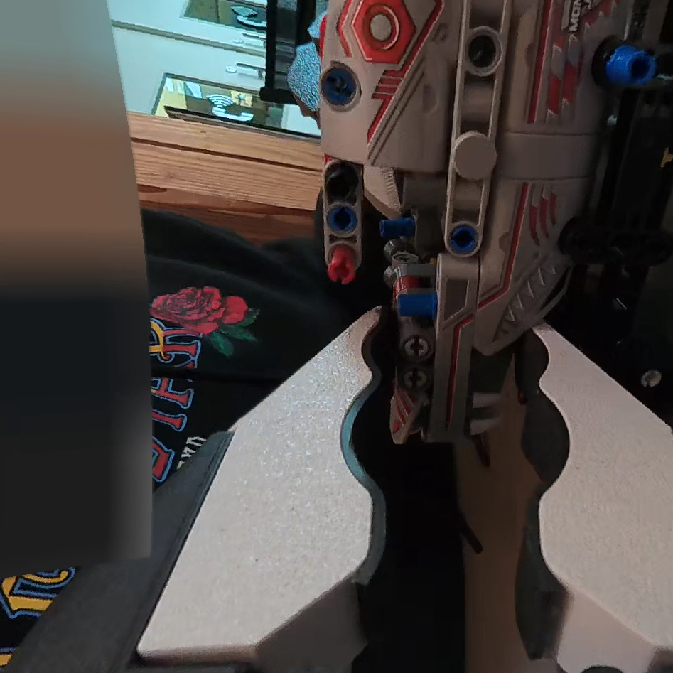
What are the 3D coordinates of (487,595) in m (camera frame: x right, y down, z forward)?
(0.072, 0.122, 0.251)

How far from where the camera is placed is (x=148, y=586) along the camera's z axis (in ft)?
0.243

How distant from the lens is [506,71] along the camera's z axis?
9.9 centimetres

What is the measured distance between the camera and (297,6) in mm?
1379

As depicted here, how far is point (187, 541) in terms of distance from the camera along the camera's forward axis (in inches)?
3.11

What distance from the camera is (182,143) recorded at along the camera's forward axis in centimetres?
92.3

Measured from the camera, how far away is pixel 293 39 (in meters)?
1.401

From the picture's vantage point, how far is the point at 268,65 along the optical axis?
1.439 metres

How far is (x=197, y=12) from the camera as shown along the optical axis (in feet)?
15.101

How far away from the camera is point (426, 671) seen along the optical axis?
0.895 feet
